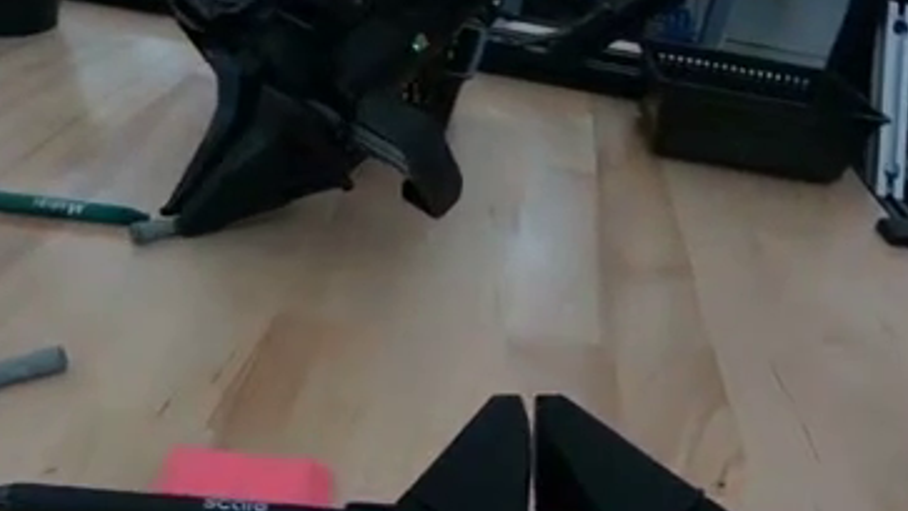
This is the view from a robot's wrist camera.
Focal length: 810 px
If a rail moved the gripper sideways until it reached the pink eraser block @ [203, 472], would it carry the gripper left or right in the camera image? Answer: Left
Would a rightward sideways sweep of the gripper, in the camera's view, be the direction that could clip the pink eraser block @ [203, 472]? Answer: No
